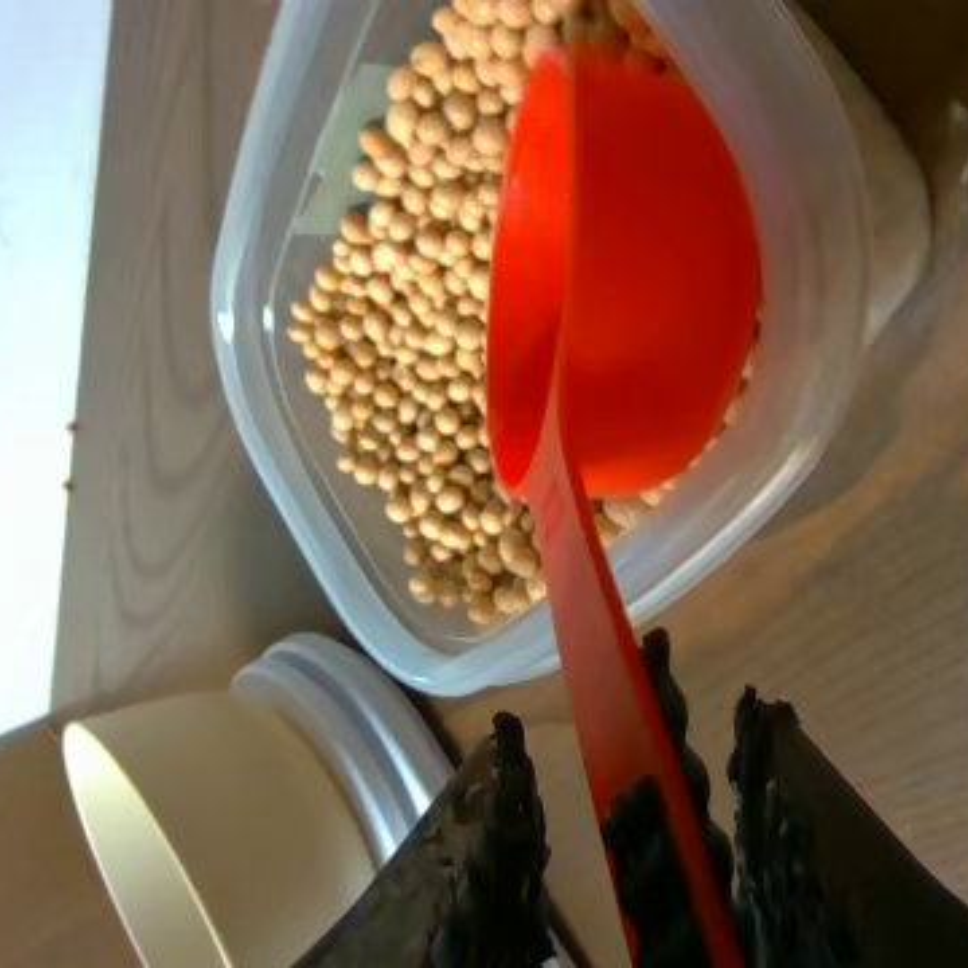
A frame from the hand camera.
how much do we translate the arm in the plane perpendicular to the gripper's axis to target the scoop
Right by 0.2 cm, up by 4.9 cm
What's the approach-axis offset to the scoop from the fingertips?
3.8 cm
